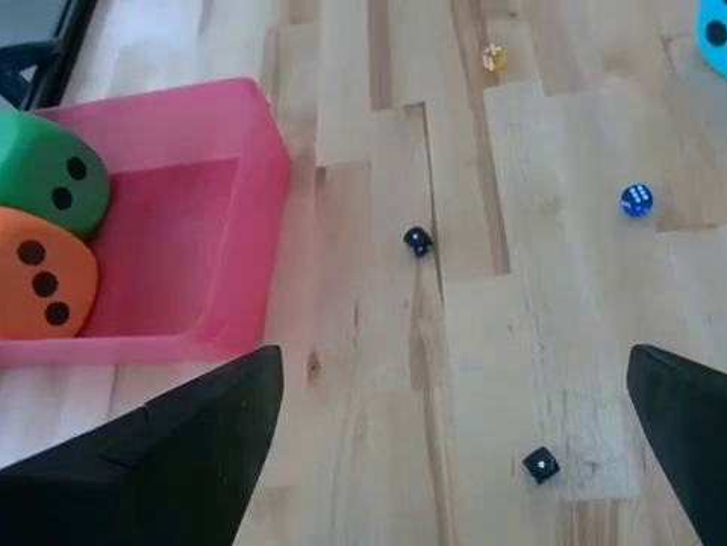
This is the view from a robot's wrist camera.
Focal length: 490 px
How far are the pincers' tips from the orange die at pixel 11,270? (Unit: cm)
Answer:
32.1 cm.
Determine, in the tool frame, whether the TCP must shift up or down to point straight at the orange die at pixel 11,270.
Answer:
Down.
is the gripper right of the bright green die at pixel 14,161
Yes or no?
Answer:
Yes.
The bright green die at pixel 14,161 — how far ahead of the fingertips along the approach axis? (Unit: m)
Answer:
0.236 m.
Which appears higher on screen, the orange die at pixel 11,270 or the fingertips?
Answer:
The orange die at pixel 11,270.
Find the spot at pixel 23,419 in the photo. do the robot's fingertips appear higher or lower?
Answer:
Higher.
